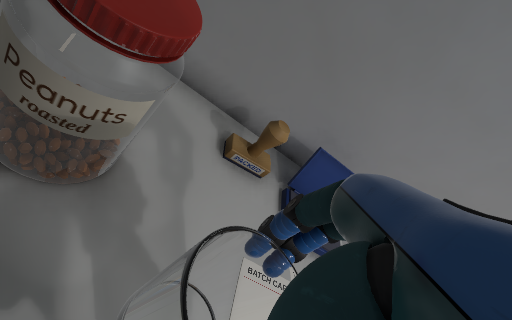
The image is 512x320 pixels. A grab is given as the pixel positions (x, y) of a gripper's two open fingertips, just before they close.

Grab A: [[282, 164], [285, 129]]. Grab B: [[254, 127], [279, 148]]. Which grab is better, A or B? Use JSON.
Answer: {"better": "B", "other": "slips"}

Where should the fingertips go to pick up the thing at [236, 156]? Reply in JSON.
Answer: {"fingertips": [[245, 134], [282, 146]]}

